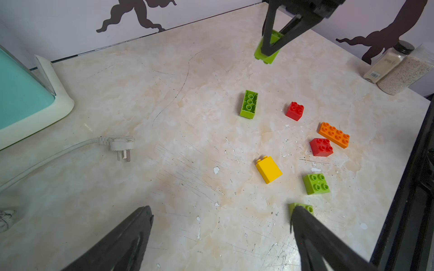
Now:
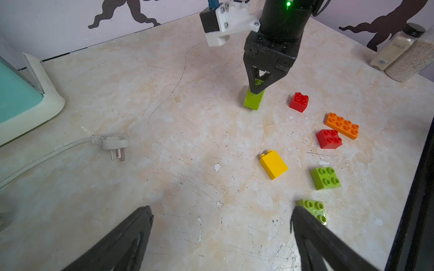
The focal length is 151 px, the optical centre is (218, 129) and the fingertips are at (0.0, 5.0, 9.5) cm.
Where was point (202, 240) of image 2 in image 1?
[200, 237]
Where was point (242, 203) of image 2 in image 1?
[238, 204]
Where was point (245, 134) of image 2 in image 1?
[243, 139]
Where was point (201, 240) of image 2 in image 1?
[199, 238]
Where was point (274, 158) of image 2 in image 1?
[269, 163]
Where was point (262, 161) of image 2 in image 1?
[258, 166]
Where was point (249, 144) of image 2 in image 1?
[246, 150]
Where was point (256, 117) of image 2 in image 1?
[254, 124]
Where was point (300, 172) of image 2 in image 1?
[293, 177]
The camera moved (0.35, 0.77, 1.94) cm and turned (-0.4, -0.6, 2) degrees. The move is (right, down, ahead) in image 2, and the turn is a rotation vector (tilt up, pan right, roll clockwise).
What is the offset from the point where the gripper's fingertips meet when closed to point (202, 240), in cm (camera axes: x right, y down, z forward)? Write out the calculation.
Same point in image 1: (200, 237)
Lens distortion: small
Corrected for the turn = (200, 237) rotated by (0.4, 0.6, -2) degrees = (205, 236)
Parallax in y = 236 - 240 = -4 px, too small to triangulate
Depth: about 21.3 cm
Right of the camera: about -2.3 cm
Down from the camera: about 14.6 cm
From the fingertips = (right, down, depth) - fingertips = (-2.3, 14.6, 21.3) - (0.0, 5.0, 9.5) = (-2.3, 9.6, 11.8) cm
Between the fingers? no
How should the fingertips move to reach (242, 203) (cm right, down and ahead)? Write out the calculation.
Same point in image 1: (238, 204)
Lens distortion: small
Corrected for the turn = (238, 204) rotated by (0.4, 0.6, -2) degrees = (242, 202)
Parallax in y = 202 - 203 = -1 px, too small to triangulate
Depth: about 24.2 cm
Right of the camera: about 3.8 cm
Down from the camera: about 11.0 cm
From the fingertips = (right, down, depth) - fingertips = (3.8, 11.0, 24.2) - (0.0, 5.0, 9.5) = (3.8, 6.0, 14.7) cm
Between the fingers? no
